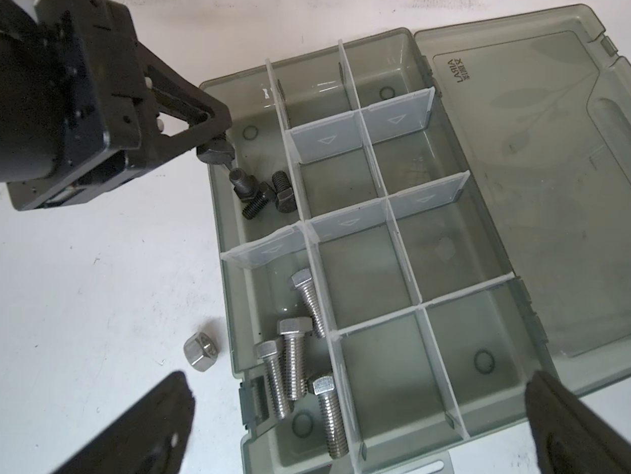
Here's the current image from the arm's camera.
### If I add a logo on one half, which half makes it overlap the silver nut at (x=201, y=348), right or left?
Left

### To keep a napkin apart from the silver nut at (x=201, y=348), which side of the photo, right or left, should it be placed on?
Right

